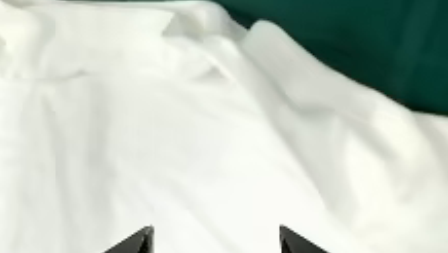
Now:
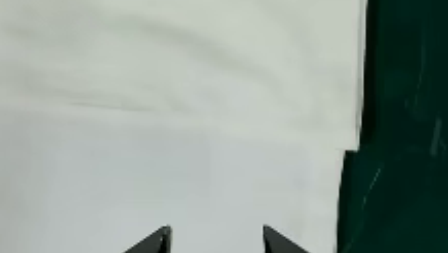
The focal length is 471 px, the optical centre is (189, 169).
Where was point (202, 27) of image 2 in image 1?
[309, 218]
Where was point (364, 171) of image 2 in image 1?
out of view
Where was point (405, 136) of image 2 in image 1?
out of view
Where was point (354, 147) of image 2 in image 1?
out of view
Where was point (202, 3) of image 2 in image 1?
[315, 197]
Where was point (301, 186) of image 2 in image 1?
out of view
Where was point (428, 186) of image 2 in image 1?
out of view
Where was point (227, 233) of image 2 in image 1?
out of view
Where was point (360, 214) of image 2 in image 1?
out of view
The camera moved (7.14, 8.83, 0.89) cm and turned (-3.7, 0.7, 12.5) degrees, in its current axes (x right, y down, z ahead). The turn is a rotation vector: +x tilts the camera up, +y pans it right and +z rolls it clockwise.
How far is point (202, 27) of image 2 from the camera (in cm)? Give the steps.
In image 1: (309, 218)
Lens distortion: small
With the camera's turn undone = (309, 218) rotated by (3.7, -0.7, -12.5) degrees = (307, 161)
Disparity in y = 161 - 27 = 134 px
Pixels from centre = 161 - 169 = -8 px
Depth = (focal length * move down - pixels from centre * move ahead) / disparity = (471 * 8.83 - (-8) * 0.89) / 134 = (4158.93 - (-7.12)) / 134 = 4166.05 / 134 = 31.1 cm
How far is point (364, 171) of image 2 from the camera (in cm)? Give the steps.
In image 1: out of view, so can't triangulate
Depth by eye ~ 29.7 cm
